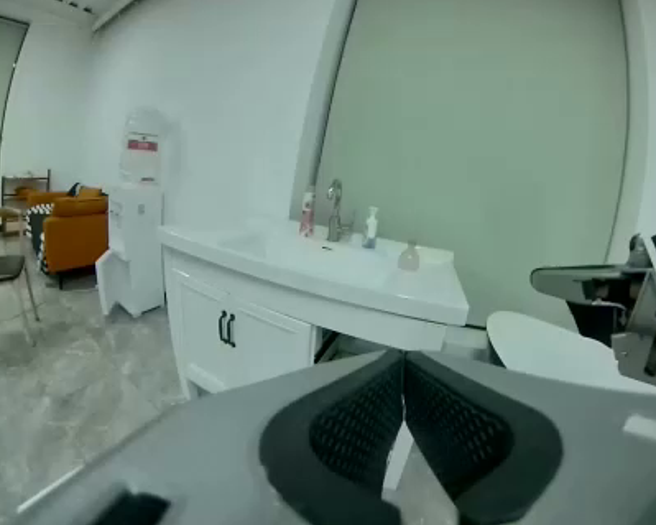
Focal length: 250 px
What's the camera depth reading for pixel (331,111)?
About 117.2 cm
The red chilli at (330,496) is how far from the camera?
I can't see the red chilli here.
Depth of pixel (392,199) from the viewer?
About 112.6 cm
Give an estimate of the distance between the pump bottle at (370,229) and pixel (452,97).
About 75.3 cm
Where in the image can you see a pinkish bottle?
(410,254)
